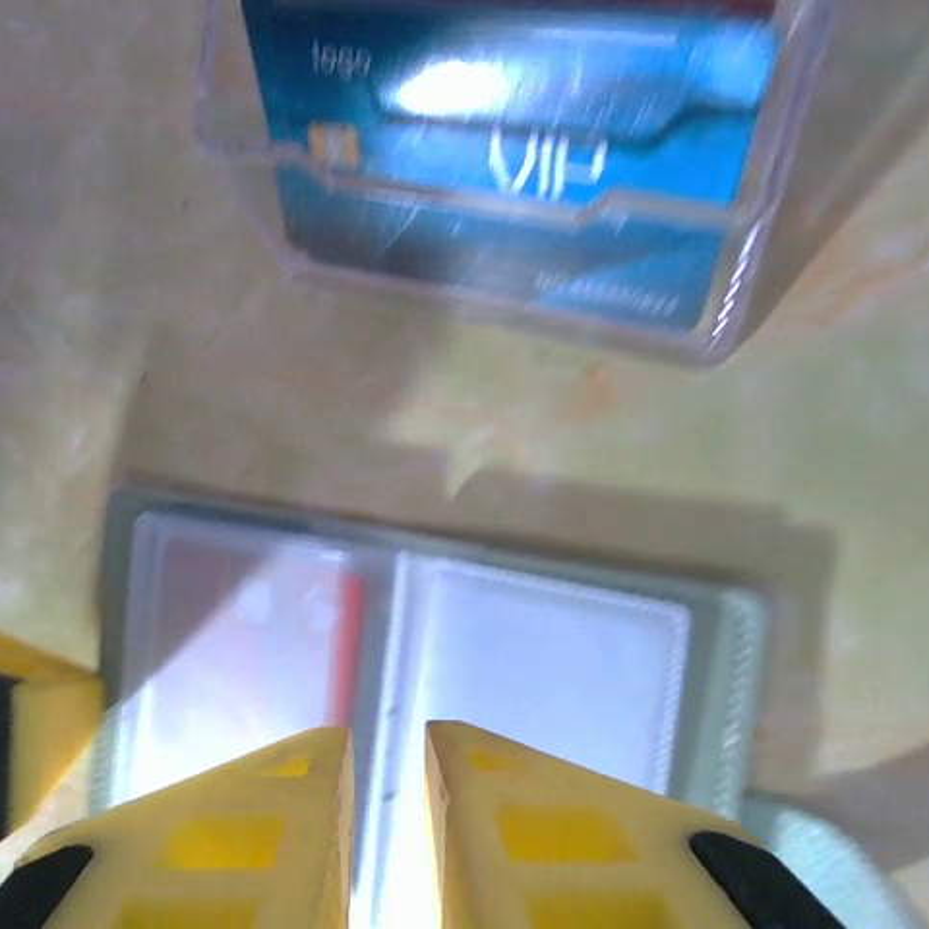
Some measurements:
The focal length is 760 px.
**In an unmirrored copy of the camera image, which side of the red card at (353, 624) would the blue credit card at (525, 155) appear on: right or left?**
right

**Which direction word would mislead someone about where the blue credit card at (525, 155) is relative to the red card at (353, 624), right or left?**
left

